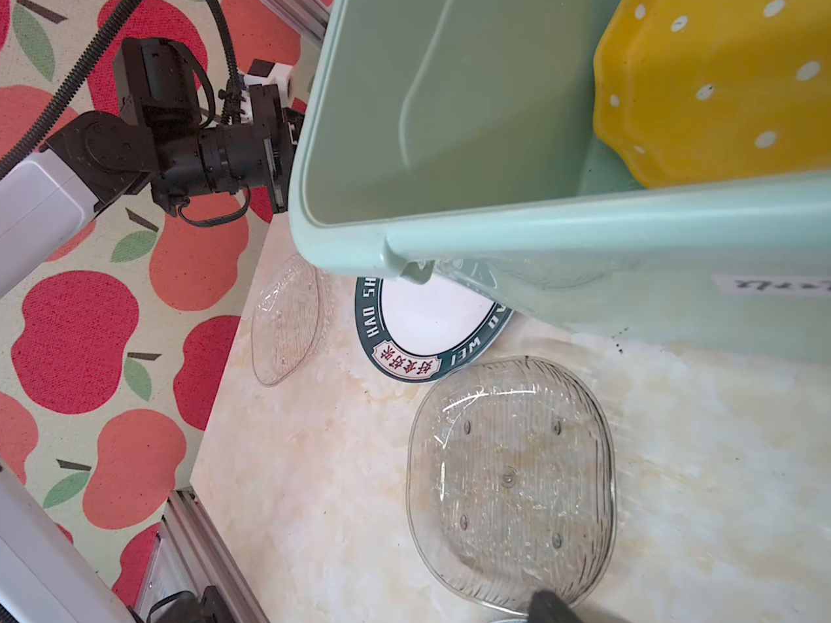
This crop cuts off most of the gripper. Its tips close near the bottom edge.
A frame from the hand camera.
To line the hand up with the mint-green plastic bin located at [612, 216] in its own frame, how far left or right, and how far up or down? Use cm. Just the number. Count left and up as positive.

(-4.9, 7.4)

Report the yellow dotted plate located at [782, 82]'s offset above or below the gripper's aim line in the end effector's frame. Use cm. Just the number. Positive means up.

10.8

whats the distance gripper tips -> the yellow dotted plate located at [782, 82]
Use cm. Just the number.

30.1

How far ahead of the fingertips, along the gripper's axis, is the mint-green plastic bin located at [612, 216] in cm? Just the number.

2.5

